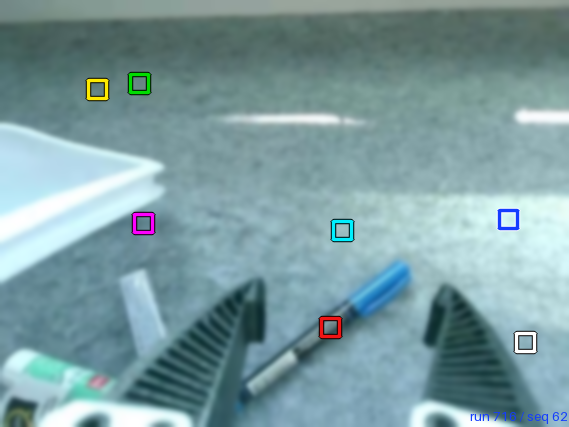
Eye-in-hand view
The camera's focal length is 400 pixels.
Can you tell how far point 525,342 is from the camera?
20.4 cm
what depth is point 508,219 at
24.8 cm
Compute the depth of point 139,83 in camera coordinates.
35.8 cm
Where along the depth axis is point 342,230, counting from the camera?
25.1 cm
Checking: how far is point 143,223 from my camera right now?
26.7 cm
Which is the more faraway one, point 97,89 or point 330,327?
point 97,89
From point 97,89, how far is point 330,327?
29.6 cm
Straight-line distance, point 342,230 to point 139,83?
23.6 cm
